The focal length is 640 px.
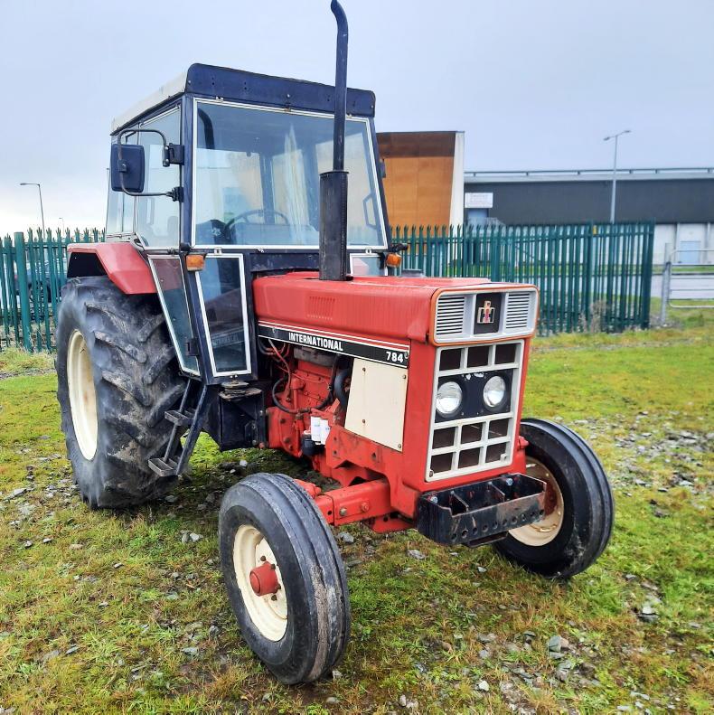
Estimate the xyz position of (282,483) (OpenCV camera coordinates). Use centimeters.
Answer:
(-31, 53, 267)

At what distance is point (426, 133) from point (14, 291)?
1296 cm

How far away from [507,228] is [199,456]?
790cm

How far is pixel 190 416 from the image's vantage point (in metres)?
3.67

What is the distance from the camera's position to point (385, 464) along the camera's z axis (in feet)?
9.22

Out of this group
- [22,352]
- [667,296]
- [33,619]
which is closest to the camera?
[33,619]

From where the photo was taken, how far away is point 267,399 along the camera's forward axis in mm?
3830

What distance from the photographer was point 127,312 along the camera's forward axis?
12.6ft

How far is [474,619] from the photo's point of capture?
3.04m

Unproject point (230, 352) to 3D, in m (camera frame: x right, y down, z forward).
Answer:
(-0.71, -0.03, 3.58)

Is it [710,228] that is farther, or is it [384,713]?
[710,228]

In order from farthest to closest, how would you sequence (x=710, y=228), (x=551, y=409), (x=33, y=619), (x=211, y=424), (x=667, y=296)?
(x=710, y=228), (x=667, y=296), (x=551, y=409), (x=211, y=424), (x=33, y=619)

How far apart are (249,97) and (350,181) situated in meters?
0.78

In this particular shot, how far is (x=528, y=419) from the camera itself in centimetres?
348

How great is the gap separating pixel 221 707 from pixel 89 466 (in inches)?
84.0

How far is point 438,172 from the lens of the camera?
18922mm

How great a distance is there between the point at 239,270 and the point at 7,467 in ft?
9.26

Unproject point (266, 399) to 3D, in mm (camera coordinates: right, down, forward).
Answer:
(-546, 255, 3828)

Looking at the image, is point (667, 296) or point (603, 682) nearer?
point (603, 682)

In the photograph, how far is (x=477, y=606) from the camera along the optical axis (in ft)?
10.3

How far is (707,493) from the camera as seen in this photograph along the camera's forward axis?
4.45 meters

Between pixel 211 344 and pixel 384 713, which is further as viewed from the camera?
pixel 211 344

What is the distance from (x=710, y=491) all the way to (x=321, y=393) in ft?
9.83
